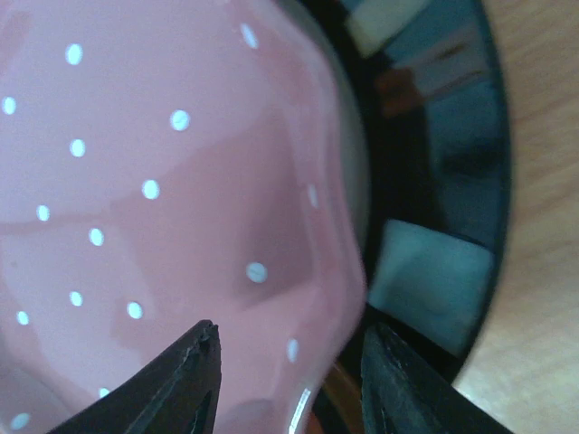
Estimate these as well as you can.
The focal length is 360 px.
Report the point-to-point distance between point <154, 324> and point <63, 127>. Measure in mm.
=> 78
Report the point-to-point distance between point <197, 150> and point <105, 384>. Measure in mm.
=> 102
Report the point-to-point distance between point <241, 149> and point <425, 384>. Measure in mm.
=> 73
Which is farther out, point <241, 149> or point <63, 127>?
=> point <63, 127>
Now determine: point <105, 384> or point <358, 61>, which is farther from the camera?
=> point <105, 384>
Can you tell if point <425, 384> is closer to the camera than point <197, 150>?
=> Yes
